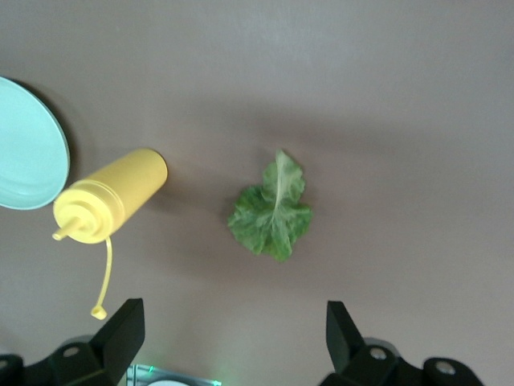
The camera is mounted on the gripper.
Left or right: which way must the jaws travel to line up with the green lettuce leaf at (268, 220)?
Right

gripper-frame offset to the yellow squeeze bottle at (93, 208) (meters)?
0.152 meters to the left, 0.029 meters up, 0.149 meters forward

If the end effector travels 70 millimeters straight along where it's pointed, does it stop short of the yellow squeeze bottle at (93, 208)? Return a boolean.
True

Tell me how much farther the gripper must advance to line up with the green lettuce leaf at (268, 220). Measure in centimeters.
29.0 centimeters

